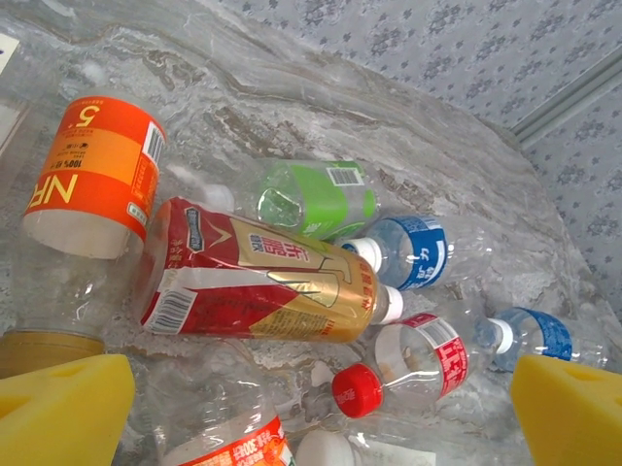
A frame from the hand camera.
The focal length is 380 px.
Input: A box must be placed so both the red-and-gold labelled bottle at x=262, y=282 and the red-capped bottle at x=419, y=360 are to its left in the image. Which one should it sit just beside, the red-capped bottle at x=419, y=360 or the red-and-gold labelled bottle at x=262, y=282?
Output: the red-capped bottle
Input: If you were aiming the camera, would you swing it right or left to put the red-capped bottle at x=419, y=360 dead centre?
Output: right
